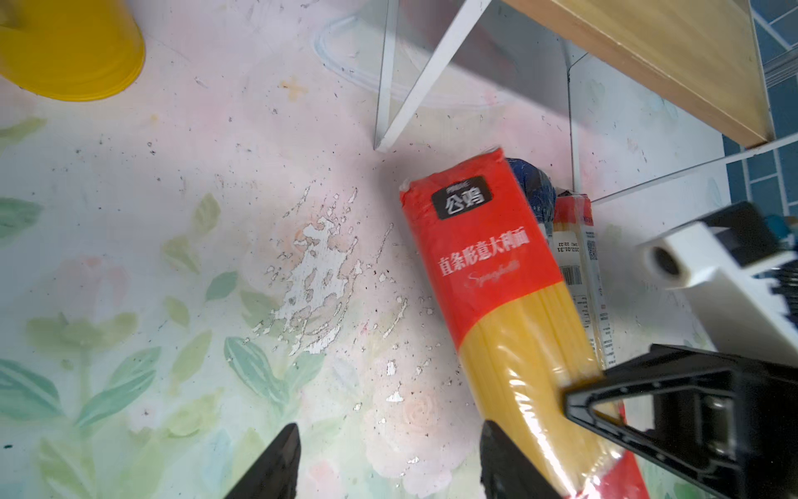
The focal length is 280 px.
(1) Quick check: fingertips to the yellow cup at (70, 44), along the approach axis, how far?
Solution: Something like 14.6 cm.
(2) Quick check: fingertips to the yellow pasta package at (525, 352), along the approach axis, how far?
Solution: Something like 7.0 cm.
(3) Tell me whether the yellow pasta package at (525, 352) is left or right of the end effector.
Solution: Easy: right.
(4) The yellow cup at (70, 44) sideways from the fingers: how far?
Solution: About 19.2 cm to the left.
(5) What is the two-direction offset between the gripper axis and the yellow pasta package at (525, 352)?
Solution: Move the gripper 8.4 cm to the right and 3.5 cm down.
